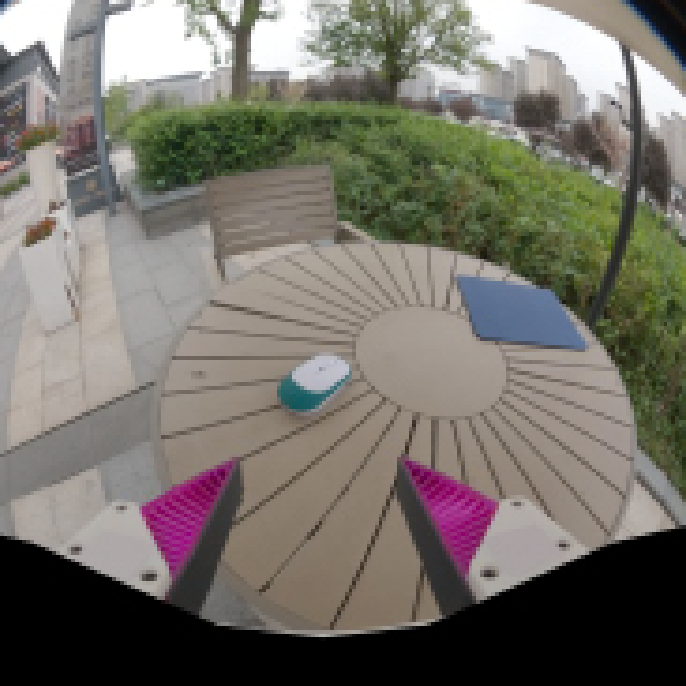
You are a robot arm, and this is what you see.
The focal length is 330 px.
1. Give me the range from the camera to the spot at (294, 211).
1085 millimeters
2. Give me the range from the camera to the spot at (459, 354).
478 millimeters
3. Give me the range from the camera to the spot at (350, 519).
284 millimeters
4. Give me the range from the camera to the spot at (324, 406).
391 millimeters
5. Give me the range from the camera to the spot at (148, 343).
1530 millimeters
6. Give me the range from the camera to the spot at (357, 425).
375 millimeters
